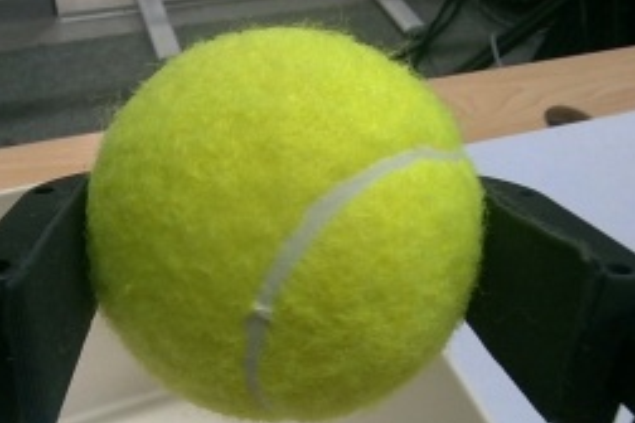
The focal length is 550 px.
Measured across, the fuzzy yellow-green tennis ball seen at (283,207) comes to 6.6 cm.
